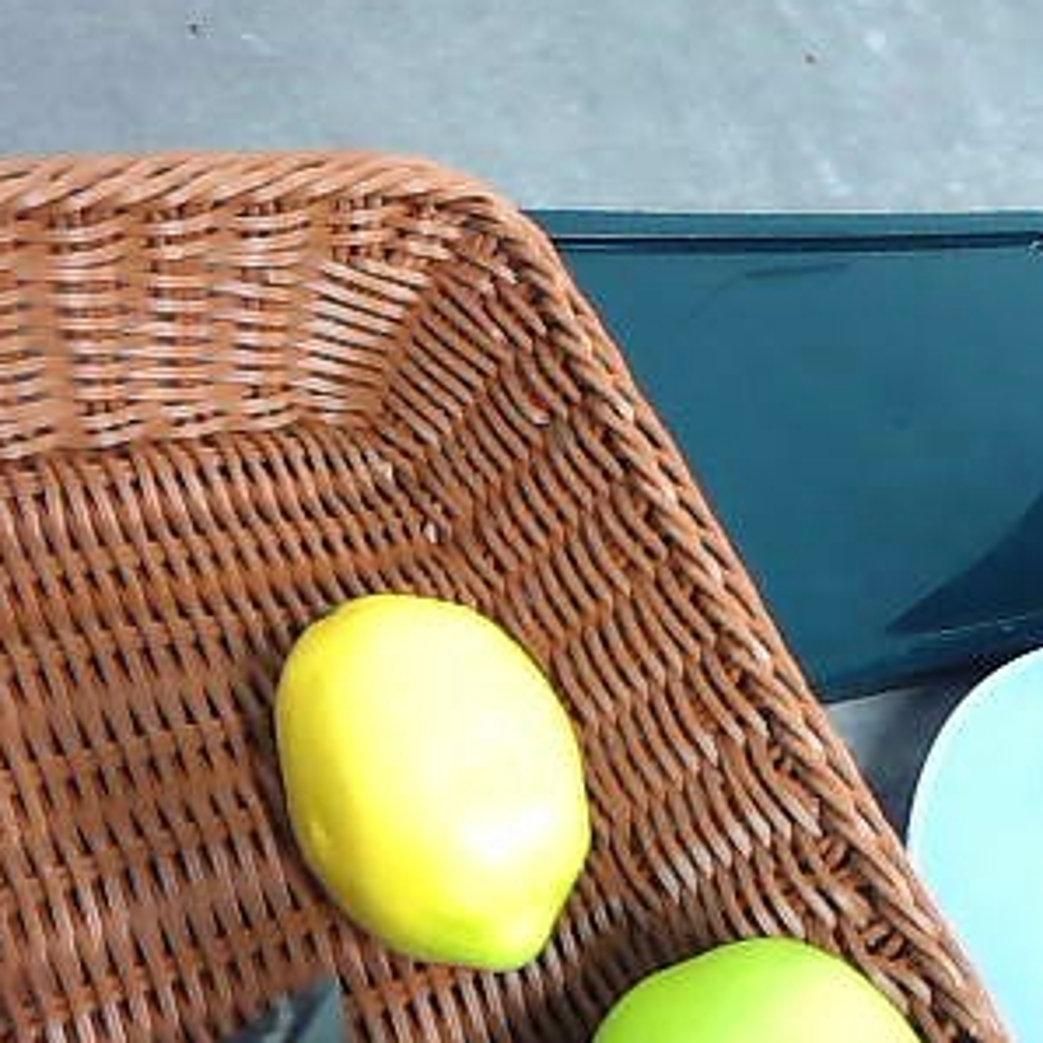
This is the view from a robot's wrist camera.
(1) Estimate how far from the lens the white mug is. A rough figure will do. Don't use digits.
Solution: Not visible.
